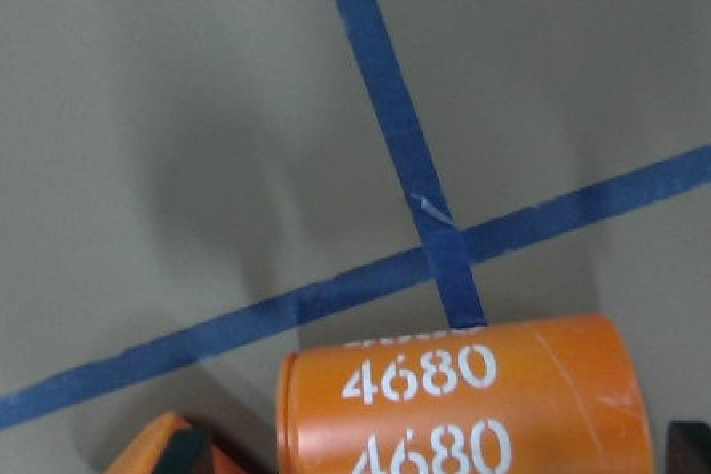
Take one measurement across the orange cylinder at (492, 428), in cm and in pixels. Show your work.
Physical span ≈ 7.9 cm
Endpoints: (279, 453), (644, 411)
Span in the image = sqrt((644 - 279)^2 + (453 - 411)^2) = 367 px
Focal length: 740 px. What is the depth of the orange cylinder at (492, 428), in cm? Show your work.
Distance from the camera = focal length * physical span / span in the image = 740 * 7.9 / 367 = 15.9 cm
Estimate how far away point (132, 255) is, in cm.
20.0
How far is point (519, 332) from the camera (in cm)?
17.5
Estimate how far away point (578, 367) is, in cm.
16.4
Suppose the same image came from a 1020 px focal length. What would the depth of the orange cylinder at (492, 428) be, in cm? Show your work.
Distance from the camera = focal length * physical span / span in the image = 1020 * 7.9 / 367 = 22.0 cm
